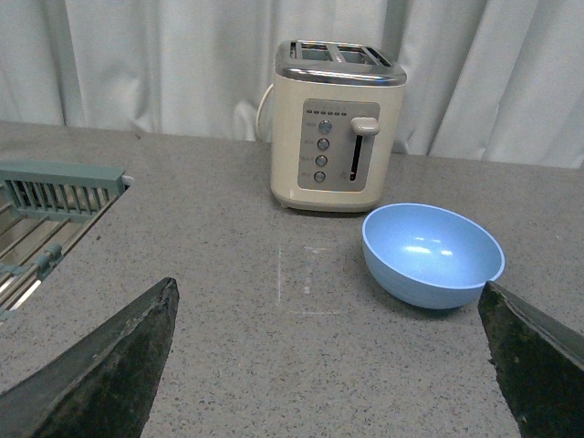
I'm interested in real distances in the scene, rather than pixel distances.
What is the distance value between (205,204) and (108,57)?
0.365 meters

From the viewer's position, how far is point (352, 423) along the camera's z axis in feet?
0.858

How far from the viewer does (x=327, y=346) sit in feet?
1.044

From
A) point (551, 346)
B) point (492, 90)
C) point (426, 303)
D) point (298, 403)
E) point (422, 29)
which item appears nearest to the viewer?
point (551, 346)

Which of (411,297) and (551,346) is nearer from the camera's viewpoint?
(551,346)

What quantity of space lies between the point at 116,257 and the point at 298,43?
40.0cm

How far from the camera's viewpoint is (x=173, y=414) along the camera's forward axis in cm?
25.9

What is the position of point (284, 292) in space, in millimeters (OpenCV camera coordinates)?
(-7, 69, 371)

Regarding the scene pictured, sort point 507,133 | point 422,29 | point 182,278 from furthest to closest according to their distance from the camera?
point 507,133 > point 422,29 > point 182,278

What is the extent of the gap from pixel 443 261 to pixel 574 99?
458mm

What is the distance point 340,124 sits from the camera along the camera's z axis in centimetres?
41.7

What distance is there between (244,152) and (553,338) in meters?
0.632

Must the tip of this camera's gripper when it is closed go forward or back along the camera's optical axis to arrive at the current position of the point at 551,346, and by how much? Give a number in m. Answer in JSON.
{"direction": "back", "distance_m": 0.029}

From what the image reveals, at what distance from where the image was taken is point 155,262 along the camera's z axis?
1.309 ft

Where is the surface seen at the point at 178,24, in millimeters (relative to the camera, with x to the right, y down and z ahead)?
(-190, -336, 606)

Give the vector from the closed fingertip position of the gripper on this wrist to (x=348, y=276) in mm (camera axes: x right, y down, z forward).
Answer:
(52, 38, 298)

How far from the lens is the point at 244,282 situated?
0.381 metres

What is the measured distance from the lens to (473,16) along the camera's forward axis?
57.5 centimetres

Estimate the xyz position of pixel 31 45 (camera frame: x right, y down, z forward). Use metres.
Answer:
(-0.464, -0.320, 0.644)

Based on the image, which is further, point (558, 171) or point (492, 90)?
point (558, 171)

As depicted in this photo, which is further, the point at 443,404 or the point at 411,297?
the point at 411,297

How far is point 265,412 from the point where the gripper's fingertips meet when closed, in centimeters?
20.3

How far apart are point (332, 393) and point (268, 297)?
0.115 metres

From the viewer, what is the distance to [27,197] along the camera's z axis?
0.601m

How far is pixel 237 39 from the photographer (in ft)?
2.049

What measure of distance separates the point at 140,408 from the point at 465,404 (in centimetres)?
27.8

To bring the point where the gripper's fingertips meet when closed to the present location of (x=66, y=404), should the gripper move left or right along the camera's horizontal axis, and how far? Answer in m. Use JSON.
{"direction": "left", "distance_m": 0.047}
